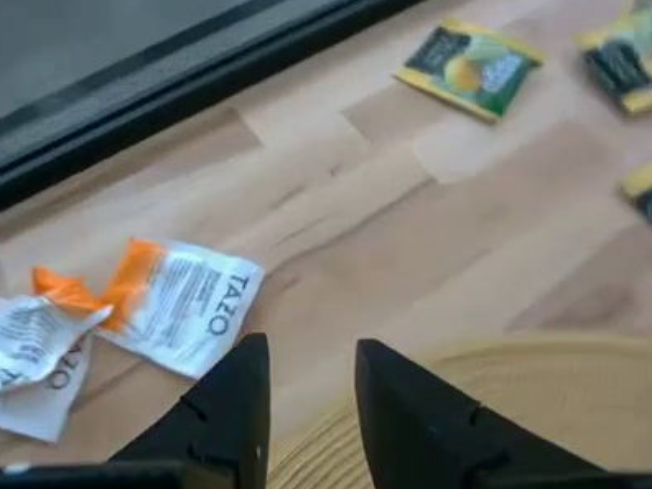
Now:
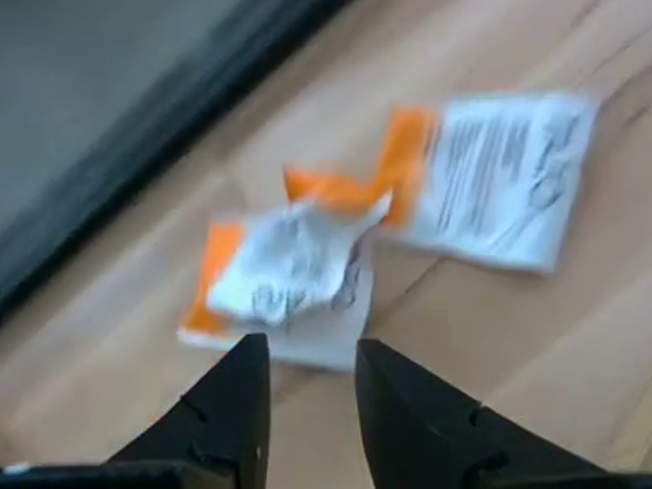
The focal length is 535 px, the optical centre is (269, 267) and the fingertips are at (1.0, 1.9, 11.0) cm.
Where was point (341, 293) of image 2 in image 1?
[52, 378]
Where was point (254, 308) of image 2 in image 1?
out of view
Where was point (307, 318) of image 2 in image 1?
[19, 394]
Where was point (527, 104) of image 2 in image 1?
[223, 259]
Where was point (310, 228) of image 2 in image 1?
[43, 319]
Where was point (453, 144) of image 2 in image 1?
[168, 276]
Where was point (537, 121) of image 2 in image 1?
[226, 273]
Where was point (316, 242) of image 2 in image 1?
[44, 332]
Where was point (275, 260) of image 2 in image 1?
[8, 340]
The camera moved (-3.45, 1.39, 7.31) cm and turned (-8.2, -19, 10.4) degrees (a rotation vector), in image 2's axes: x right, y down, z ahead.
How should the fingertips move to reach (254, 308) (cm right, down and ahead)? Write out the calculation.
In image 1: out of view, so can't triangulate
Depth ~ 21.6 cm
Right of the camera = (x - centre x) * depth / focal length = (254 - 269) * 21.6 / 535 = -0.6 cm
Down from the camera = (y - centre y) * depth / focal length = (308 - 267) * 21.6 / 535 = 1.7 cm
From the fingertips = (right, down, depth) - fingertips = (-0.6, 1.7, 21.6) - (1.0, 1.9, 11.0) = (-1.6, -0.2, 10.6) cm
Would the fingertips close on that exact spot? no
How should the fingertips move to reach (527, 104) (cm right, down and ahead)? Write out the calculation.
In image 1: (223, 259)
Lens distortion: small
Without the rotation = (223, 259) rotated by (8.2, 19, -10.4) degrees = (395, 172)
Shift in x = 395 - 527 = -132 px
Pixels from centre = 395 - 269 = 126 px
Depth = (focal length * move right - pixels from centre * move ahead) / shift = (535 * (-3.45) - 126 * 7.31) / (-132) = (-1845.75 - 921.06) / (-132) = -2766.81 / (-132) = 21.0 cm
Right of the camera = (x - centre x) * depth / focal length = (527 - 269) * 21.0 / 535 = 10.1 cm
Down from the camera = (y - centre y) * depth / focal length = (104 - 267) * 21.0 / 535 = -6.4 cm
From the fingertips = (right, down, depth) - fingertips = (10.1, -6.4, 21.0) - (1.0, 1.9, 11.0) = (9.1, -8.3, 10.0) cm
Would the fingertips close on that exact spot? no
